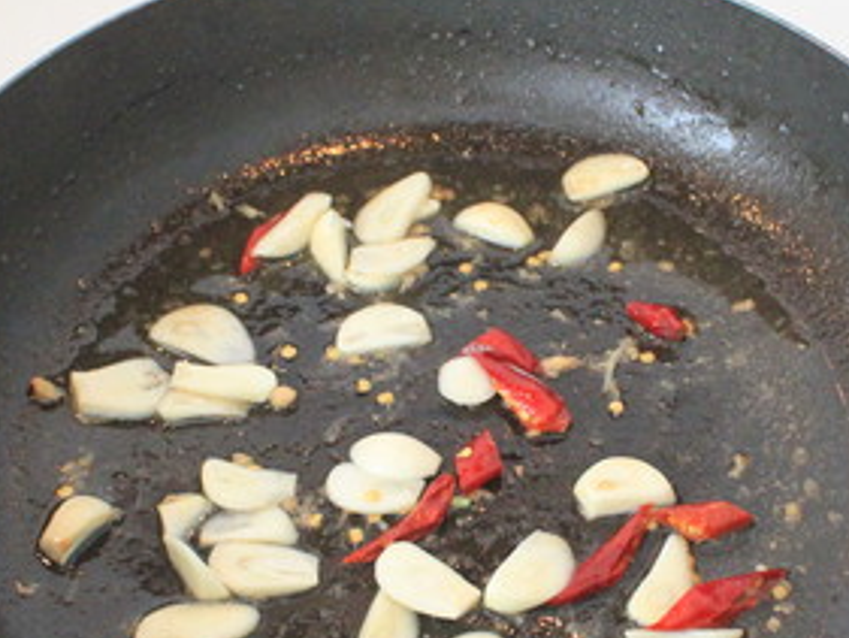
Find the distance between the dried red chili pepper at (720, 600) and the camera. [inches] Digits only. 22.0
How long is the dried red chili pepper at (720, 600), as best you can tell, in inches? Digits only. 1.2
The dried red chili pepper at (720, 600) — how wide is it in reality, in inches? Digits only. 0.4
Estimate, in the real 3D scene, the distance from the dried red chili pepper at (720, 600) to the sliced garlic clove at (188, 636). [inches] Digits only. 4.6
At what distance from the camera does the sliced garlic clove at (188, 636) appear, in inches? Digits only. 21.9
